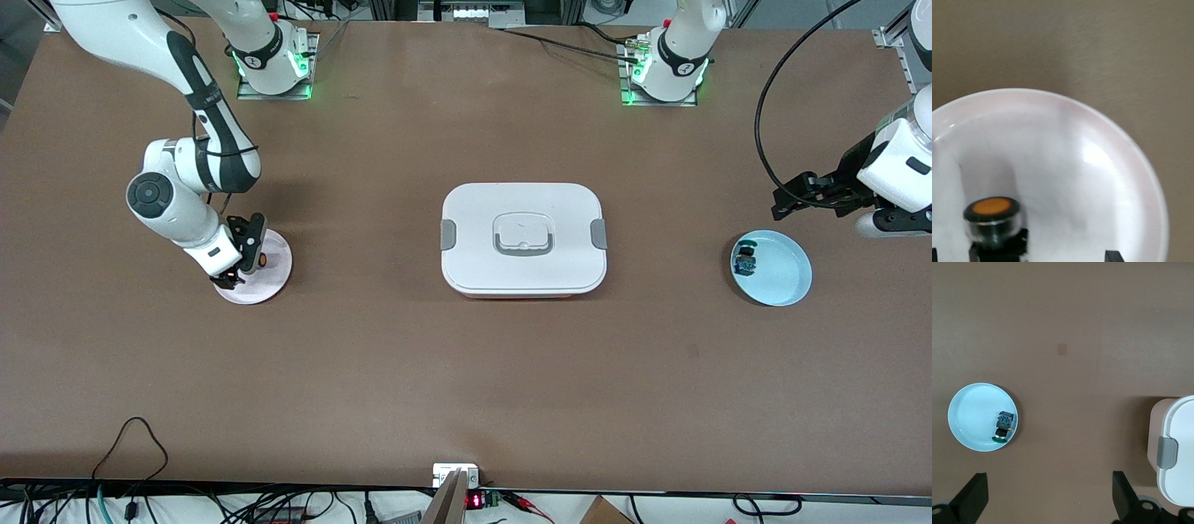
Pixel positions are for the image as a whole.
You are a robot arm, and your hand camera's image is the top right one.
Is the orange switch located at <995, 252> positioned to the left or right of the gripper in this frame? left
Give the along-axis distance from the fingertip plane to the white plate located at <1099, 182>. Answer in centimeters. 2.3 cm
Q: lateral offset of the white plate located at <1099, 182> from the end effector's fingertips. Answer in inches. right by 1.9 in
